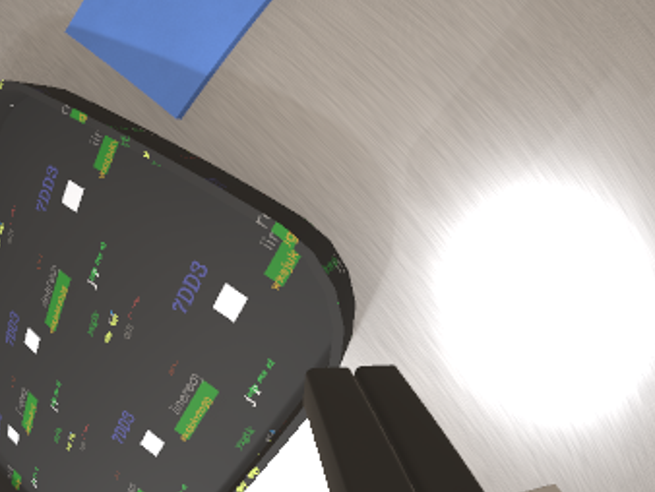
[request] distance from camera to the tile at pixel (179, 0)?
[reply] Approx. 0.138 metres
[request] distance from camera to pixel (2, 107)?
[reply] Approx. 0.153 metres
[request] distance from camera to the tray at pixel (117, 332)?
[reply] Approx. 0.165 metres
